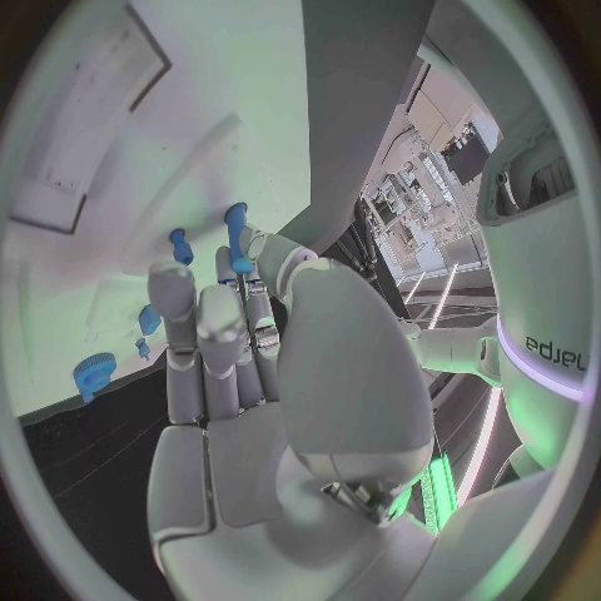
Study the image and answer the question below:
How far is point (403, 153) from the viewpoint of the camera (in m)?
1.701

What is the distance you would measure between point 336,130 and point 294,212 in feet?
0.352

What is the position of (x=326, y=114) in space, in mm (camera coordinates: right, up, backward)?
(27, 129, -112)

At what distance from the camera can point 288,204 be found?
0.200 m

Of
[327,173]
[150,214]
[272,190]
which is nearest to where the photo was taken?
[150,214]

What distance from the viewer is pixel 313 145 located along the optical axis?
0.138 meters

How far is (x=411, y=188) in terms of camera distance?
2718mm

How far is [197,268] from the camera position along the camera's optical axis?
159 mm

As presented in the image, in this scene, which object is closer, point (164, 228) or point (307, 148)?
point (164, 228)

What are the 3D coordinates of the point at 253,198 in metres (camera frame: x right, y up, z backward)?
(-0.038, 0.075, -0.142)

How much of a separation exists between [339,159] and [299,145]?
0.091m

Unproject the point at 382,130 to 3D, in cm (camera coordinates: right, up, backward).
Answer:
(12.7, 19.6, -17.8)

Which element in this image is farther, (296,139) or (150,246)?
(296,139)

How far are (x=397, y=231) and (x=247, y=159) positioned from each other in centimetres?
416.3

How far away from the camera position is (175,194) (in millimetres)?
81

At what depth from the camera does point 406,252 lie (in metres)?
3.350

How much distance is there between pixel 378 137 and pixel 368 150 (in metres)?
0.025

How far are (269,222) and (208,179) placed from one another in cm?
11.3

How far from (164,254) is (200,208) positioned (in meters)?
0.043

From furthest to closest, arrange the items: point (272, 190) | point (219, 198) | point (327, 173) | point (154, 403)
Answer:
1. point (154, 403)
2. point (327, 173)
3. point (272, 190)
4. point (219, 198)

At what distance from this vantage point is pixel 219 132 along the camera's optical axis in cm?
7.2

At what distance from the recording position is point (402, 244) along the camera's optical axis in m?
3.350

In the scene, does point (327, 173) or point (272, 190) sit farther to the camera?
point (327, 173)
